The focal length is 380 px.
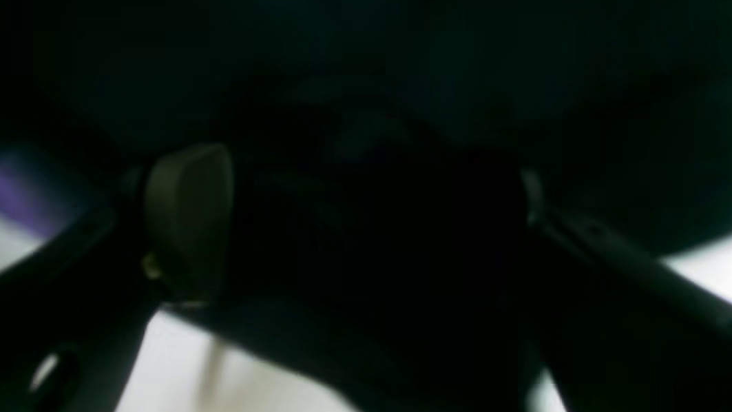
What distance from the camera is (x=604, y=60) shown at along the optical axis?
0.391 ft

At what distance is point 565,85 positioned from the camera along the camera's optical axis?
4.75 inches

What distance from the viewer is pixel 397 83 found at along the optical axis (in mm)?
118

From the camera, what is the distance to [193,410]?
18.1cm

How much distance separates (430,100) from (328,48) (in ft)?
0.120

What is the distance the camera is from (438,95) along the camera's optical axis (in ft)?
0.391

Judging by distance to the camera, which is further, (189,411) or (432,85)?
(189,411)

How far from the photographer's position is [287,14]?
4.69 inches

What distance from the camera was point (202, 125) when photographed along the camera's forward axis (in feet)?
0.404

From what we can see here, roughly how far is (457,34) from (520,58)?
2.1 cm

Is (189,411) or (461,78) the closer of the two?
(461,78)

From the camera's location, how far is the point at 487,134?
0.121m

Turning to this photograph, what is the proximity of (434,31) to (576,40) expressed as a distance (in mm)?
44

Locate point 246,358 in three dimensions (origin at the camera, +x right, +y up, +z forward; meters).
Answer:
(-0.056, -0.071, 0.175)

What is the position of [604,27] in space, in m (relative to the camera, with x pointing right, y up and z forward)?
(0.073, 0.055, 0.118)

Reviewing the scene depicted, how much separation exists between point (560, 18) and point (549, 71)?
0.016 meters

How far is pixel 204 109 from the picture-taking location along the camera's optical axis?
0.124 metres

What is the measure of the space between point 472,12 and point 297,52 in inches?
2.22

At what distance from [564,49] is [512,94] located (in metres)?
0.021

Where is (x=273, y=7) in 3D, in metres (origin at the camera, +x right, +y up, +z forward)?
(-0.031, 0.065, 0.119)
